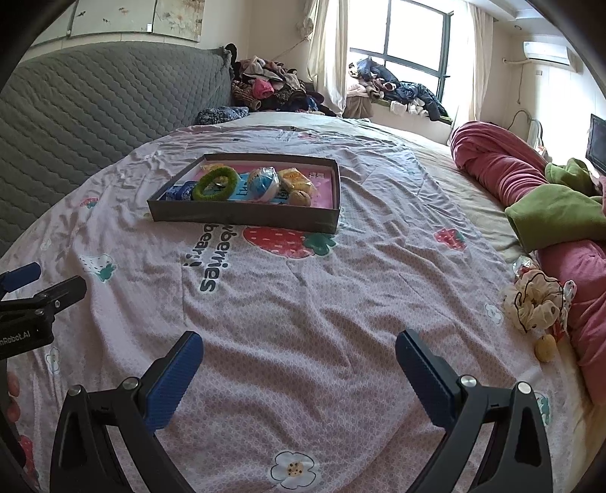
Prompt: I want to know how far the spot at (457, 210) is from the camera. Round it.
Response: 40 cm

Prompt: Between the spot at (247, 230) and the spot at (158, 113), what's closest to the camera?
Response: the spot at (247, 230)

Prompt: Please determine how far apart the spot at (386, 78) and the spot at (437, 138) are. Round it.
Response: 98 cm

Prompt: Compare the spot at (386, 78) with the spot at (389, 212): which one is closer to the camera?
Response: the spot at (389, 212)

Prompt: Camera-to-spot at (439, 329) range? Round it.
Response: 18 cm

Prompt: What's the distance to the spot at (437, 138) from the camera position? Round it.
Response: 220 cm

